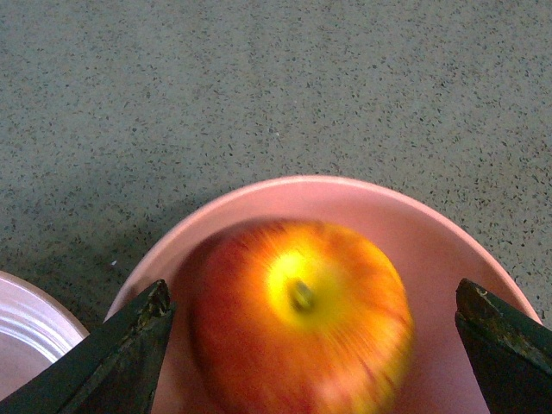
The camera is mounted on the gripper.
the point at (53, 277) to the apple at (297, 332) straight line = 13 centimeters
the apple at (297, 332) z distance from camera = 9 centimeters
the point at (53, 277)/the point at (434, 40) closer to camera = The point at (53, 277)
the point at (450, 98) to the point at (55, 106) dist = 25 centimeters
